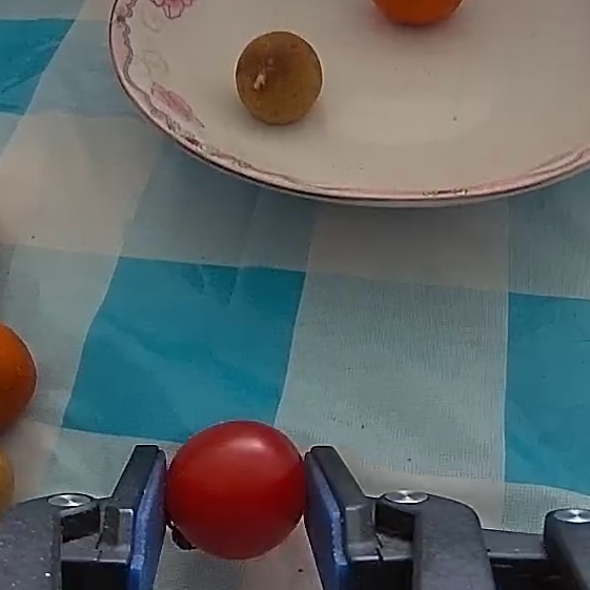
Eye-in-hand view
Prompt: If you moved straight from the lens to each object at the same pace, which trip, to the small brown-green fruit at 278,78 or the red tomato at 236,488, would be slower?
Response: The small brown-green fruit

Prompt: Suppose you skip the red tomato at 236,488 except when it is farther from the camera than the small brown-green fruit at 278,78. Do you skip the red tomato at 236,488?
Response: Yes

